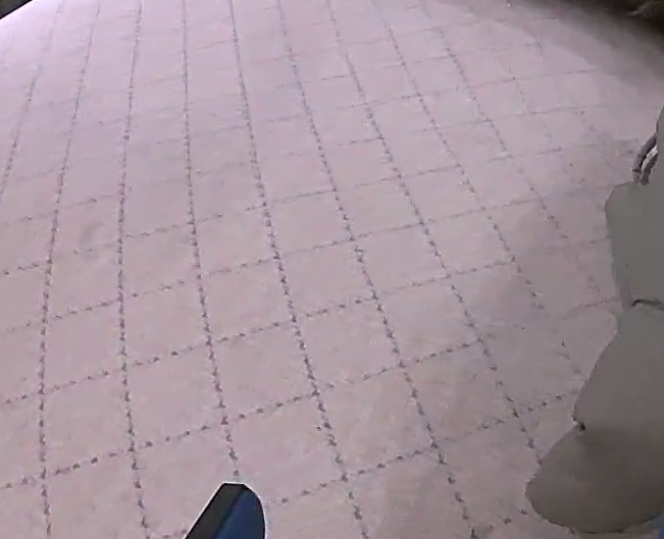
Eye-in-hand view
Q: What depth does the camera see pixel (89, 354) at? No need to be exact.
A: 23 cm
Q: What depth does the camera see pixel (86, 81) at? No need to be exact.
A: 37 cm
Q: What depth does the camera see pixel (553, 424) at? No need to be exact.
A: 22 cm
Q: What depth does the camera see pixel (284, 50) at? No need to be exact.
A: 40 cm
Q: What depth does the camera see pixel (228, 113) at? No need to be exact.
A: 35 cm
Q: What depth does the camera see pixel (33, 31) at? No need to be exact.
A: 43 cm
